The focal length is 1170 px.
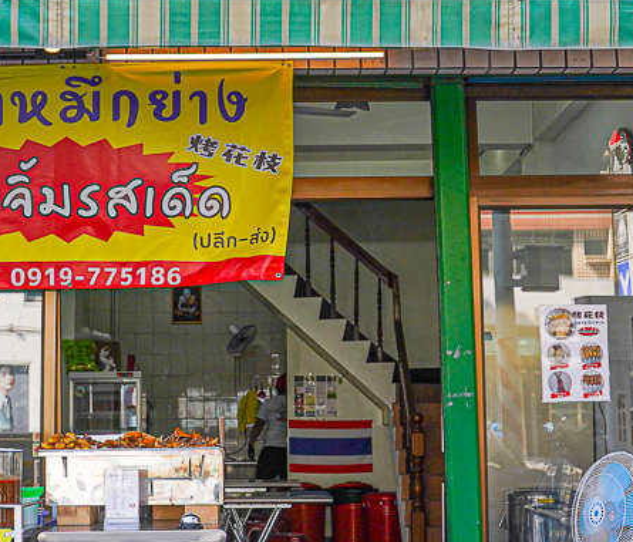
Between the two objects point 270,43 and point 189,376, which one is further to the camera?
point 189,376

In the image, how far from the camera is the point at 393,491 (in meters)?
12.3

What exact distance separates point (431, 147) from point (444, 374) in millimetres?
1267

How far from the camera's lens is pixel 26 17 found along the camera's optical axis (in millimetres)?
5155

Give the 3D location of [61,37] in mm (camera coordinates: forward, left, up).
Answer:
(5174, 1142, 1048)

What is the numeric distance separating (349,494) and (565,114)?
6190mm

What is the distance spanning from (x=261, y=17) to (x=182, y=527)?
2.31 m

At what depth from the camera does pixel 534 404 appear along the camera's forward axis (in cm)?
658

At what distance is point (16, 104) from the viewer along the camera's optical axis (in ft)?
20.8

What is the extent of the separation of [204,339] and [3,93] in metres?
8.71

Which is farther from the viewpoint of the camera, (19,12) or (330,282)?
(330,282)

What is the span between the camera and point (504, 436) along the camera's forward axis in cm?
654

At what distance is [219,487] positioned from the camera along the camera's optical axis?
17.9 feet

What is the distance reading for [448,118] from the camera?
653 centimetres

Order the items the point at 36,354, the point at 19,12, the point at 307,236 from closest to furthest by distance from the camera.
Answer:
the point at 19,12 → the point at 36,354 → the point at 307,236

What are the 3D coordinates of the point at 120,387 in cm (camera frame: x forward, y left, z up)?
(1166, 196, -116)

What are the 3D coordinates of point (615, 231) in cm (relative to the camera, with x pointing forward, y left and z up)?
(669, -166, 23)

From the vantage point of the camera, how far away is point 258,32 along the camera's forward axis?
5.22 meters

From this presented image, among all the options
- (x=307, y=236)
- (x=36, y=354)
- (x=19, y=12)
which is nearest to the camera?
(x=19, y=12)

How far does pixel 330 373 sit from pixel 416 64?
7033 millimetres

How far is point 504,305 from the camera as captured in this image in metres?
6.59

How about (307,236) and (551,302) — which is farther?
(307,236)

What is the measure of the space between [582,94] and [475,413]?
1.89 meters
